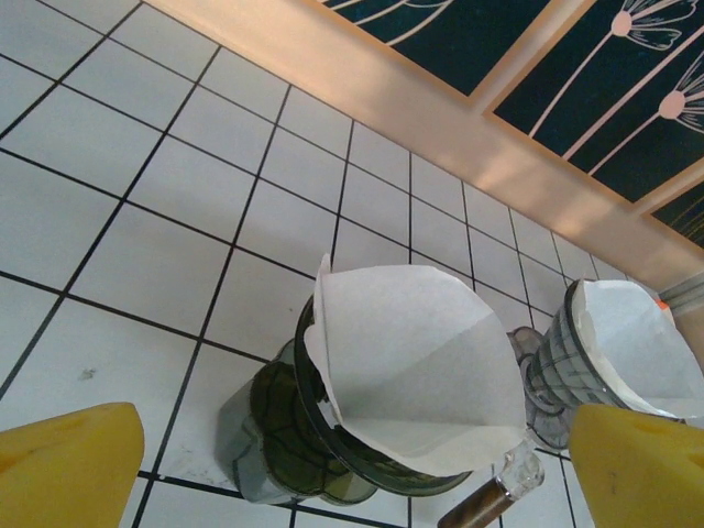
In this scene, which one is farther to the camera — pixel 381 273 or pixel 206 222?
pixel 206 222

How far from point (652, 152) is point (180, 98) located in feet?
2.132

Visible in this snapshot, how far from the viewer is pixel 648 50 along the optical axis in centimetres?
52.7

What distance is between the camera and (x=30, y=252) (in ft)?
1.014

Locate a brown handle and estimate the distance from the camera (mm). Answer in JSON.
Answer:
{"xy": [479, 508], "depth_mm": 304}

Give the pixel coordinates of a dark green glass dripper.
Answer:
(275, 429)

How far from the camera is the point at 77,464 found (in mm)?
74

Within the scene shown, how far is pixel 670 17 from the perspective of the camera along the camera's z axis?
499 millimetres

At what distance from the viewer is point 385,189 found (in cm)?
57.1

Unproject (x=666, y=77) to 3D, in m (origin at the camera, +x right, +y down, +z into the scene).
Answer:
(0.404, -0.241, 0.550)

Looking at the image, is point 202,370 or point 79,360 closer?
point 79,360

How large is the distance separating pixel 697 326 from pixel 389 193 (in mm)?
696

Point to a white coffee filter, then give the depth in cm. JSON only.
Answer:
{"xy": [418, 363], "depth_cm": 22.2}

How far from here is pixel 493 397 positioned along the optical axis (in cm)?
20.2

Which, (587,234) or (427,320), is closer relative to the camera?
(427,320)

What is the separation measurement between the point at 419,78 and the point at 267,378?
47.6cm

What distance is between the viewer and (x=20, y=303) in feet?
0.948

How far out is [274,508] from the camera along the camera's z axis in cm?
30.0

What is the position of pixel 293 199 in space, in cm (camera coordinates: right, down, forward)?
(-6.2, -7.3, 47.5)

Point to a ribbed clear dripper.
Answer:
(556,358)

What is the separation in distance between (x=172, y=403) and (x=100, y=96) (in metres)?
0.306
